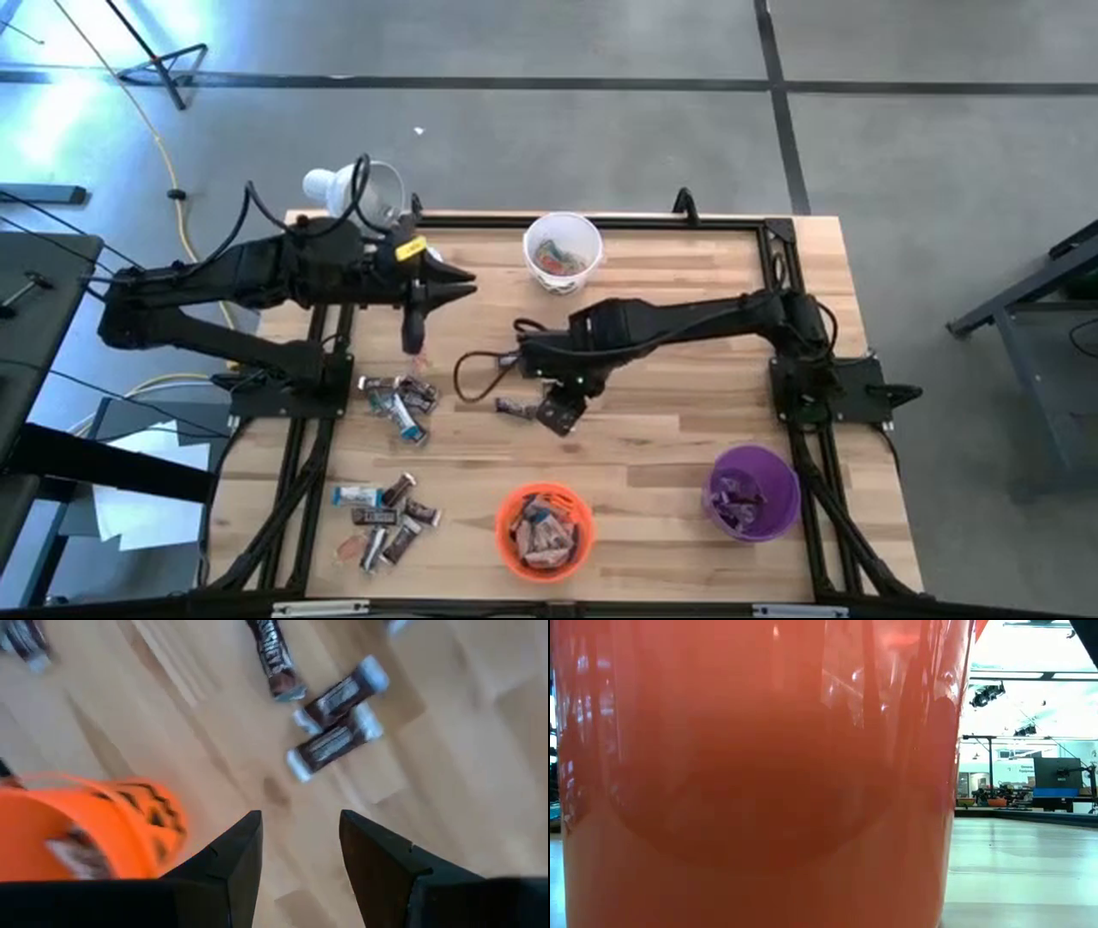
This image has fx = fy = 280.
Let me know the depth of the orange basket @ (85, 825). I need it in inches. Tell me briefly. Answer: Around 7 inches.
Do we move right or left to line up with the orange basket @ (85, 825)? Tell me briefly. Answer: The orange basket @ (85, 825)? left.
